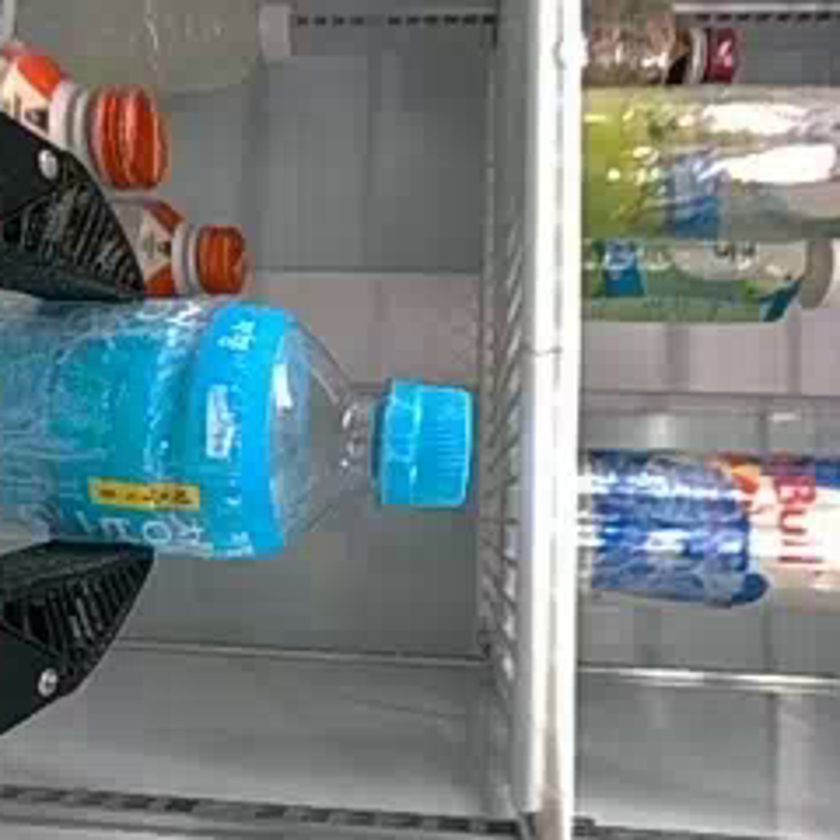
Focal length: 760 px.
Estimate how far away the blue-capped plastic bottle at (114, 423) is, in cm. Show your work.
Physical size ≈ 5.6 cm
Edge pixels: (110, 541), (118, 310)
Size in the image = √((118 - 110)² + (541 - 310)²) = 231 px
Depth = focal length · physical size / size in the image = 760 · 5.6 / 231 = 18.4 cm
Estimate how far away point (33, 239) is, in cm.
14.9
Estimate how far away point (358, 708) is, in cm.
38.2
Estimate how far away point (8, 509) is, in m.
0.184
